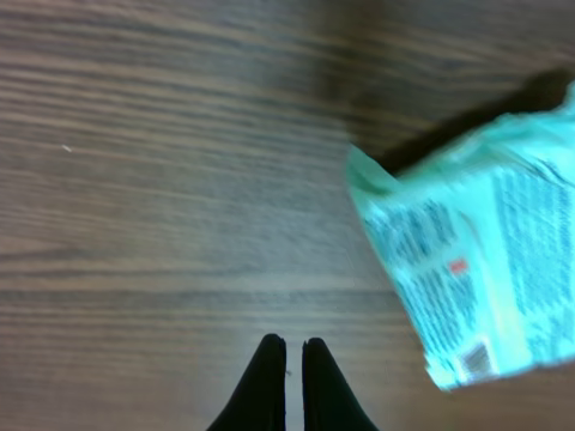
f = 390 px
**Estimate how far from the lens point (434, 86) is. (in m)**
Looks like 0.117 metres.

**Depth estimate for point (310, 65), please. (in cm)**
11.8 centimetres or so.

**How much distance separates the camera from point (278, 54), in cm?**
I'd estimate 11.8 centimetres.

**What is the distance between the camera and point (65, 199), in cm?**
Around 15.5 centimetres.

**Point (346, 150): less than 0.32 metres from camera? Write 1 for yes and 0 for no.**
1

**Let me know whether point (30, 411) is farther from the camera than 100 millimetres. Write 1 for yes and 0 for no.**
1

